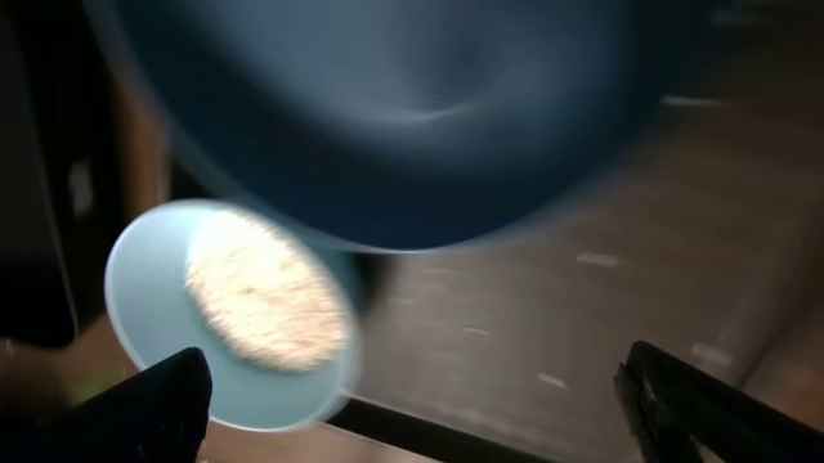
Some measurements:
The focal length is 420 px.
The rice lies roughly 5.7 inches from the fingertips.
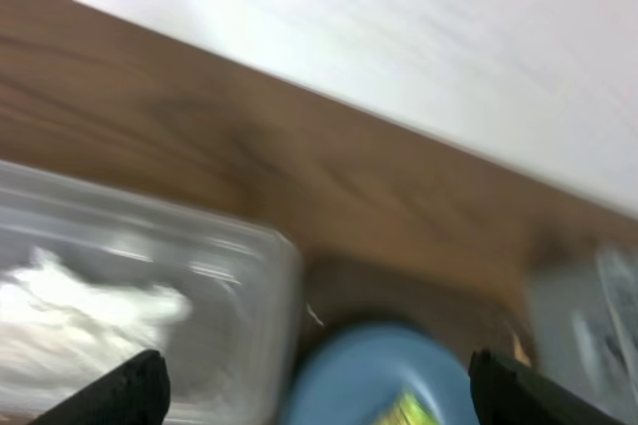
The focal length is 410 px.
The white tissue lies roughly 10.8 inches from the fingertips.
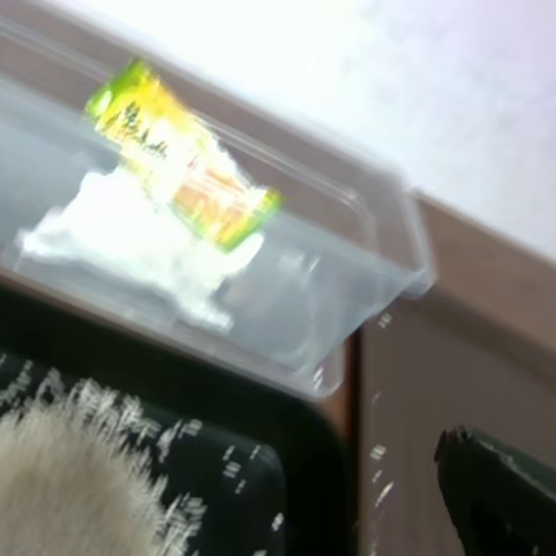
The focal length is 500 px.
The snack wrapper lies roughly 6.2 inches from the fingertips.
